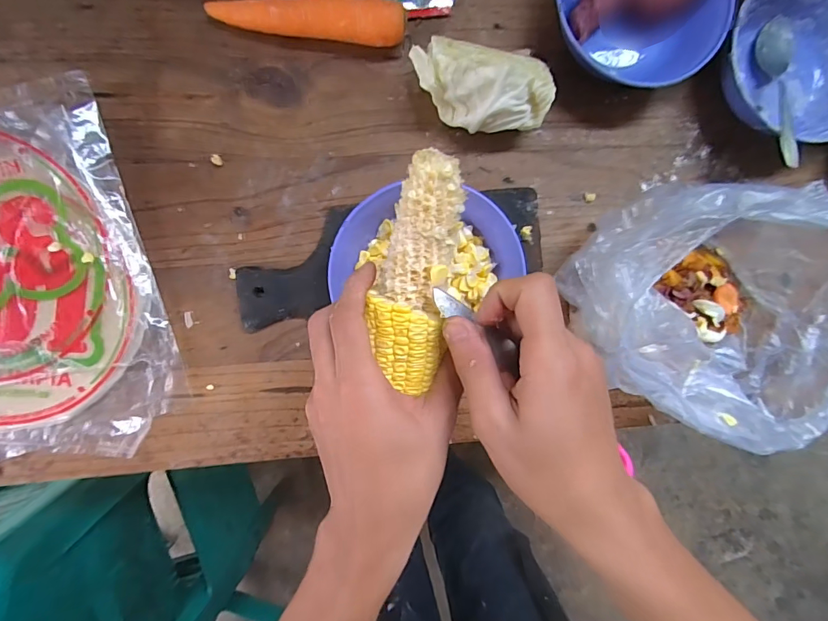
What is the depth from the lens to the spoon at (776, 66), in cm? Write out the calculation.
Edges: (779, 16), (787, 167)
True span parallel to the image plane ≈ 13.1 cm
Span in pixels = √((787 − 779)² + (167 − 16)²) = 151 px
Focal length ≈ 450 px
Depth = focal length × true span / span in pixels = 450 × 13.1 / 151 = 39.0 cm
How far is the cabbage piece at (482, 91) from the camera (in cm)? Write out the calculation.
Edges: (408, 57), (555, 89)
True span parallel to the image plane ≈ 12.1 cm
Span in pixels = √((555 − 408)² + (89 − 57)²) = 150 px
Depth = focal length × true span / span in pixels = 450 × 12.1 / 150 = 36.3 cm
